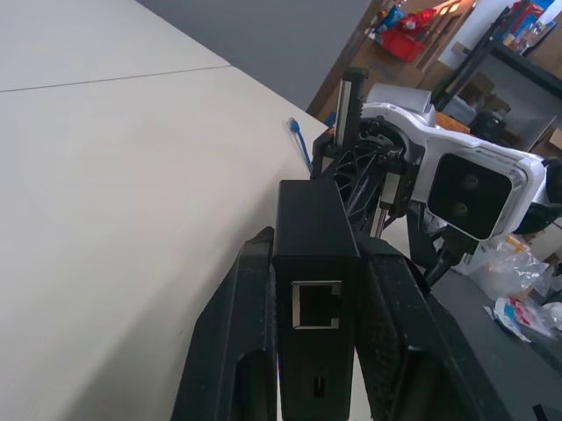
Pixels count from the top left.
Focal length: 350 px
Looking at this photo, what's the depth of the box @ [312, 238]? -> approximately 7.9cm
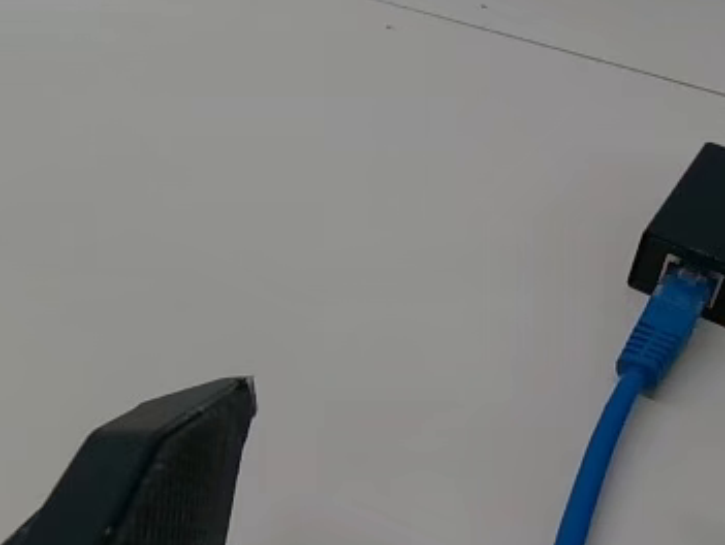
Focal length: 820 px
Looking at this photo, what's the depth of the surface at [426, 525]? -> approximately 13.9cm
